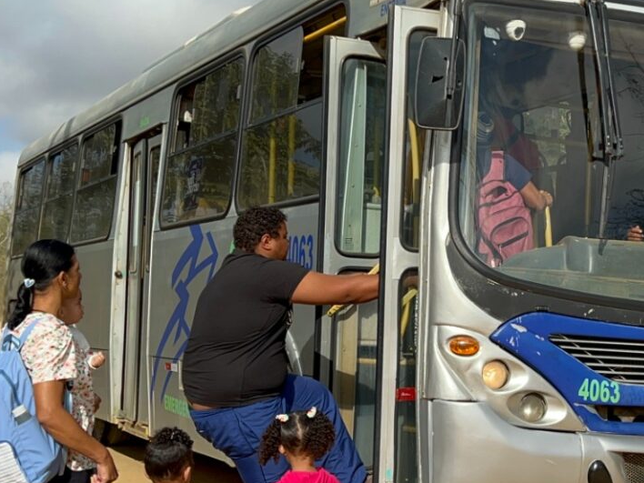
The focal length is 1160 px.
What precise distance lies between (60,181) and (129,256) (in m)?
2.75

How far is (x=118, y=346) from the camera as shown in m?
10.00

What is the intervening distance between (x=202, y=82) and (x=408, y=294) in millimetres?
3544

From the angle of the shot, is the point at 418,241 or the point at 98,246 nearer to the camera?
the point at 418,241

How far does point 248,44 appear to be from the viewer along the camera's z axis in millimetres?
7551

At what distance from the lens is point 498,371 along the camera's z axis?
496 cm

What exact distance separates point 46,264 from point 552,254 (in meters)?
2.19

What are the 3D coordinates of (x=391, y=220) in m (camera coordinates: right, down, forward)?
(0.31, -0.09, 5.25)

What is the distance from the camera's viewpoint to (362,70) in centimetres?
582

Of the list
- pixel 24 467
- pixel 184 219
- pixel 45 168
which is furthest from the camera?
pixel 45 168

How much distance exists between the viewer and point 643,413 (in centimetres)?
514

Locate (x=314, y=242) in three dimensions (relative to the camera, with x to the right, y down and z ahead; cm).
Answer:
(-4, 0, 614)

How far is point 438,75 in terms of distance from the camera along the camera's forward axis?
4958 millimetres

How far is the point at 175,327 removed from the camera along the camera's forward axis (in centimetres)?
828

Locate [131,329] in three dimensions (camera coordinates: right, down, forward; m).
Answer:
(-1.53, 0.72, 9.67)

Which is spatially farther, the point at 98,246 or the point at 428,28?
the point at 98,246

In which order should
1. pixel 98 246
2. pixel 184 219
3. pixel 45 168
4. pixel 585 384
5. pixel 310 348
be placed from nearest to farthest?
pixel 585 384 → pixel 310 348 → pixel 184 219 → pixel 98 246 → pixel 45 168

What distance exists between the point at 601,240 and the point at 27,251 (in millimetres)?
2462

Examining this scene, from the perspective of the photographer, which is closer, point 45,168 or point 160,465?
point 160,465

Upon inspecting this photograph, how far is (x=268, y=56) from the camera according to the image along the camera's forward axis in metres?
7.22

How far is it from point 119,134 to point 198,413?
17.5ft

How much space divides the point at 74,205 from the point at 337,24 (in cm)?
588

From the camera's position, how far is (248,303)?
510cm
